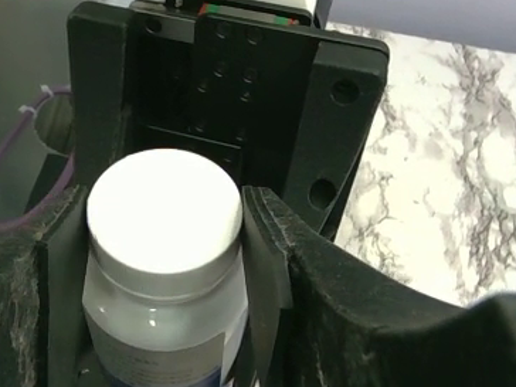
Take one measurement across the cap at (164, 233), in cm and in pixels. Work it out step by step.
True size ~ 3.9 cm
Endpoints: (164, 149), (164, 298)
Apparent size = 298 - 149 = 149 px
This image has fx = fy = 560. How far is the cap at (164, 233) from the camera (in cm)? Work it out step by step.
Depth = focal length * true size / apparent size = 560 * 3.9 / 149 = 14.7 cm
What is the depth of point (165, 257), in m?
0.128
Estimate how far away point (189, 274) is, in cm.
12.7
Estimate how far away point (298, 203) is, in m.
0.176
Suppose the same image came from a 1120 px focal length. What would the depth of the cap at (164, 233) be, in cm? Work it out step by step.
Depth = focal length * true size / apparent size = 1120 * 3.9 / 149 = 29.3 cm
